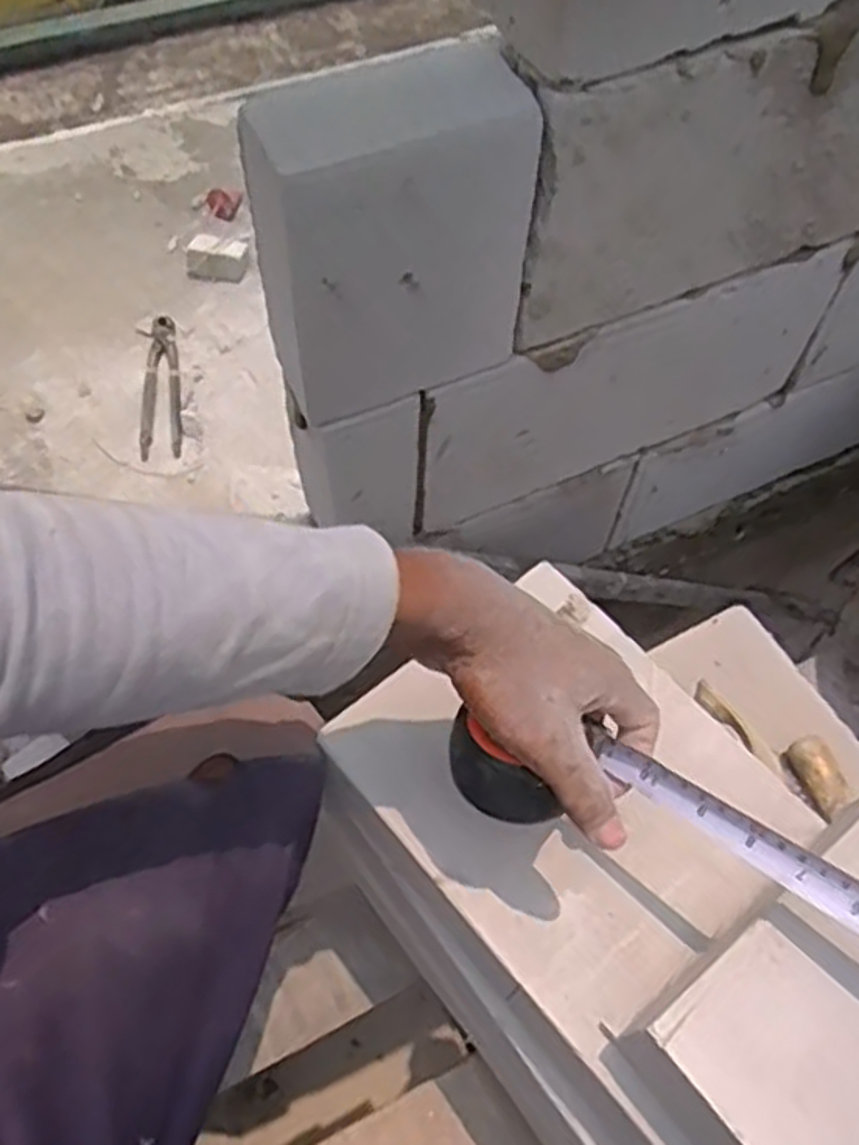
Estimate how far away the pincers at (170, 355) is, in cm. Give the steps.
Endpoints: (173, 320), (173, 456)
Actual size ≈ 17.3 cm
Size in pixels = 456 - 320 = 136 px
Focal length ≈ 920 px
Depth = focal length × actual size / size in pixels = 920 × 17.3 / 136 = 117.0 cm
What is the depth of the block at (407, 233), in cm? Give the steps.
Endpoints: (387, 61), (387, 405)
Actual size ≈ 21.4 cm
Size in pixels = 405 - 61 = 344 px
Depth = focal length × actual size / size in pixels = 920 × 21.4 / 344 = 57.2 cm
